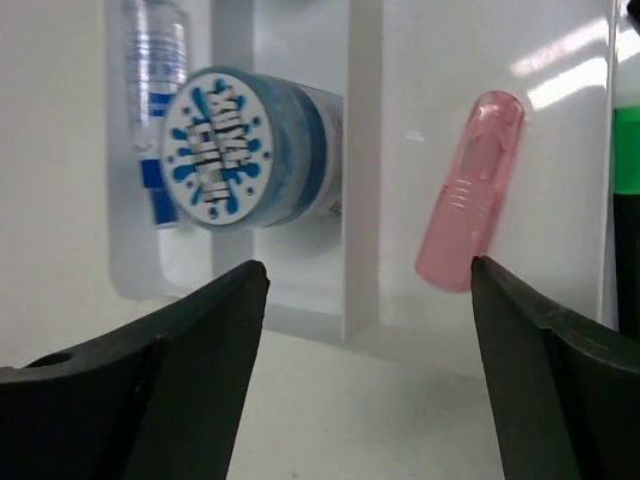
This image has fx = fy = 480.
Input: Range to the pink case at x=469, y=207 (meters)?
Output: 0.198 m.
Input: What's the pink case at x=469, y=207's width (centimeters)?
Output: 2.6 cm.
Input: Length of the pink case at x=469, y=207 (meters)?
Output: 0.087 m.
